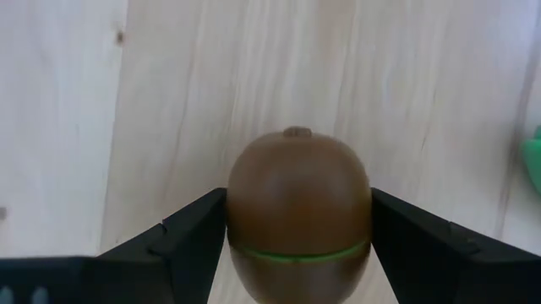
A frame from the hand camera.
### Tell me how far it is between point (281,164) and point (224,213). Report lengths in centimeters. Return JSON.
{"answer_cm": 3.1}

### Depth to point (16,88), please. Report lengths in centimeters. Return JSON.
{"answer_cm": 10.5}

### What's the distance from my viewpoint to point (475,35), in centimeters? Return JSON.
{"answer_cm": 12.9}

### How far is it from point (475,35) over to point (272,59), in centimeters? Return JSON.
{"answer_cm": 9.9}

### How much distance separates the camera from point (307,225), in centimeters? Return JSON.
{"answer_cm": 8.3}

### the depth at point (272,59), in centimeters? Return JSON.
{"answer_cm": 11.7}

### Give me the range from the camera to point (65,66). Report lengths in centimeters. Return JSON.
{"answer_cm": 10.6}

